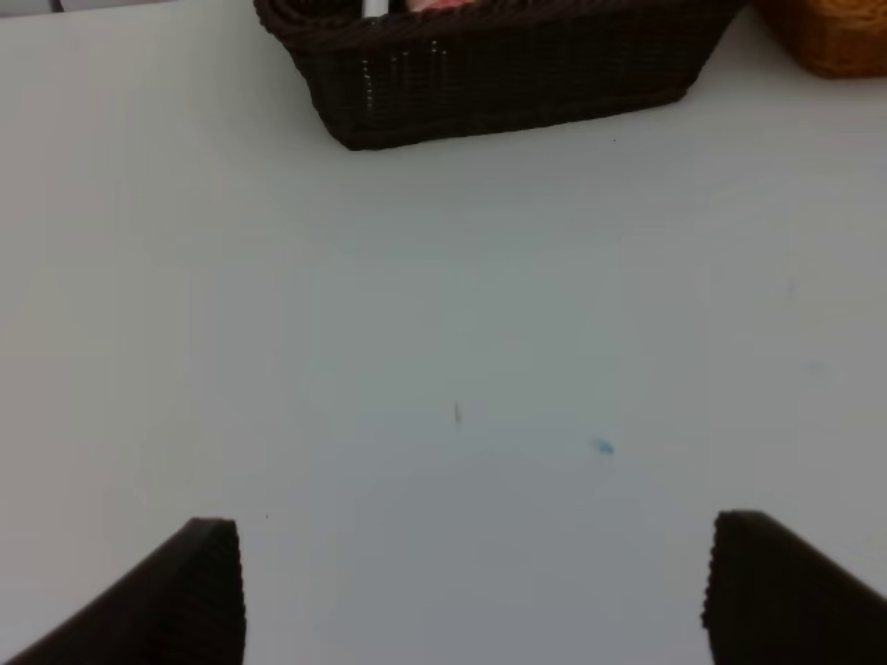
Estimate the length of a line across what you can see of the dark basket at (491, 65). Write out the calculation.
Real size ≈ 24.8 cm
Edges: (304, 74), (697, 74)
Size in the image = 697 − 304 = 393 px
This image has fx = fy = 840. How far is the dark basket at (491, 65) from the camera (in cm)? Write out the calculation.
Distance = focal length × real size / size in the image = 840 × 24.8 / 393 = 53.0 cm
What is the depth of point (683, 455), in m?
0.413
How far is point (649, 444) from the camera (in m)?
0.416
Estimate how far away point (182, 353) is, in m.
0.442
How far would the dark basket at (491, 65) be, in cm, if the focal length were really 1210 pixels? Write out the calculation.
Distance = focal length × real size / size in the image = 1210 × 24.8 / 393 = 76.4 cm
